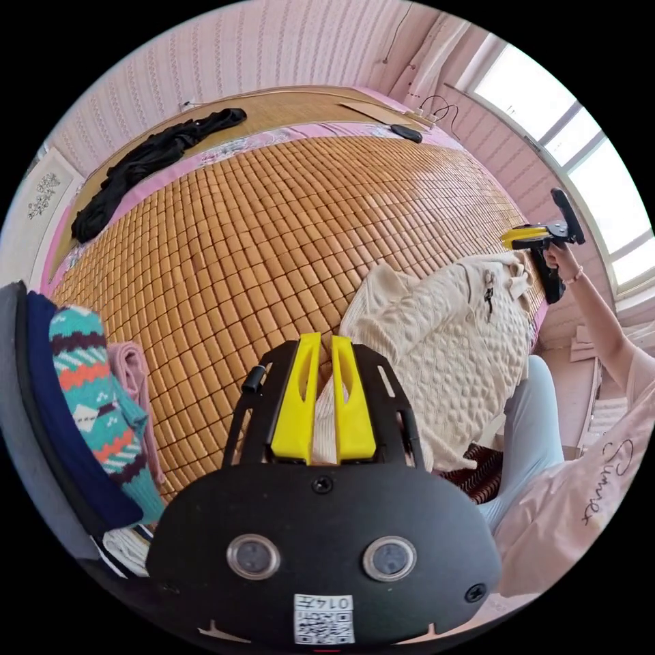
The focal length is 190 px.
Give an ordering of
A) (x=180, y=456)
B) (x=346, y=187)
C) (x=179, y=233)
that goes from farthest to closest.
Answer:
1. (x=346, y=187)
2. (x=179, y=233)
3. (x=180, y=456)

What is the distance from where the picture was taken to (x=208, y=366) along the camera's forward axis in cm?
26.1

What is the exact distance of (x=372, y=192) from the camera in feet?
1.27

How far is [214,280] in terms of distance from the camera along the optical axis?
0.934 ft

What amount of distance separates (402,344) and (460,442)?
253mm

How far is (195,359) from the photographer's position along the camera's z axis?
25.8cm

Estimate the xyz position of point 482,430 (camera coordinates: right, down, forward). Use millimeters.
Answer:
(340, 217, 315)

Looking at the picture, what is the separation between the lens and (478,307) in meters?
0.36

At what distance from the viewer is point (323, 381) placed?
29.3 cm

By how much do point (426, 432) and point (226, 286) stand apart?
429 millimetres

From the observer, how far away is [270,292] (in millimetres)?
301

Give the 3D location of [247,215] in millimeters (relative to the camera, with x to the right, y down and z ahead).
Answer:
(-167, -238, 322)

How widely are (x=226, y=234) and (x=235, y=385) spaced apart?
0.28 metres

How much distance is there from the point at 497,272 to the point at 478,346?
0.25m

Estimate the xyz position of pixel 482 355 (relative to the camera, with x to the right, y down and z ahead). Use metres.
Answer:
(0.330, 0.047, 0.336)

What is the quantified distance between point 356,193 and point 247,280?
0.32 m

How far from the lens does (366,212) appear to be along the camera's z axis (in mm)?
371

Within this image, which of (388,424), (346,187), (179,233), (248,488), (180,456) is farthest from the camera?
(346,187)

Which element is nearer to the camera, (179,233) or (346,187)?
(179,233)

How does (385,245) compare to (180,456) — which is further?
(385,245)

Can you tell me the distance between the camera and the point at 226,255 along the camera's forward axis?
11.68 inches

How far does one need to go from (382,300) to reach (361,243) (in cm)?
12.7

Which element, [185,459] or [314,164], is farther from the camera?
[314,164]
